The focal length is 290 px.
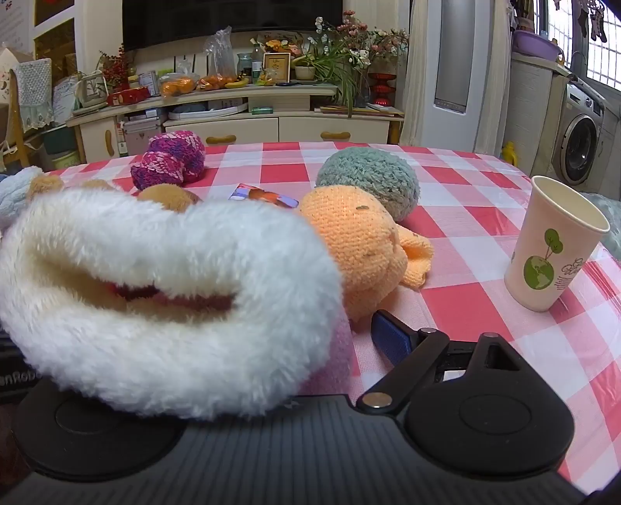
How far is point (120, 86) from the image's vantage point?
1176mm

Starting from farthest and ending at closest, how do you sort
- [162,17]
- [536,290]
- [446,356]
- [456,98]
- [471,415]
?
[456,98] → [162,17] → [536,290] → [446,356] → [471,415]

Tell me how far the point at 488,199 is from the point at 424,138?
1215mm

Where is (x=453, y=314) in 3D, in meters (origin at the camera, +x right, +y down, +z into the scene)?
(0.099, 0.044, 0.159)

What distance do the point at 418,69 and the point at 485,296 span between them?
143.5 centimetres

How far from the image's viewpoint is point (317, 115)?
118.2 cm

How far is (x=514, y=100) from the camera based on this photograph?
111.4cm

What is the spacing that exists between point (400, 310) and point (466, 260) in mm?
86

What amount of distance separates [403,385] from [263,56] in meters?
1.47

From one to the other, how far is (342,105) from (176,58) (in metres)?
0.92

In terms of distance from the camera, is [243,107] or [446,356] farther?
[243,107]

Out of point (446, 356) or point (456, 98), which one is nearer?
point (446, 356)

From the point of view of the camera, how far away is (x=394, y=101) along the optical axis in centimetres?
132.5

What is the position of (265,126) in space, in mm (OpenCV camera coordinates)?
(-136, -519, 1197)

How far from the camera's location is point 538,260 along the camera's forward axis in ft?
0.47

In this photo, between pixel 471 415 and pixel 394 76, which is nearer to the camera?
pixel 471 415

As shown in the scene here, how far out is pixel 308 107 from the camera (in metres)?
1.19

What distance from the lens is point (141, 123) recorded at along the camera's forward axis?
3.679 ft

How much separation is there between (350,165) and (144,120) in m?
1.27

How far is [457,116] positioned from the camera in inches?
52.33

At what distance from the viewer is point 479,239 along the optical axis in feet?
0.74

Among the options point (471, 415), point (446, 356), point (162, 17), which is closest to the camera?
point (471, 415)

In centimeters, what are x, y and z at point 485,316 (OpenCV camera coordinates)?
(12.5, 4.8, 15.6)
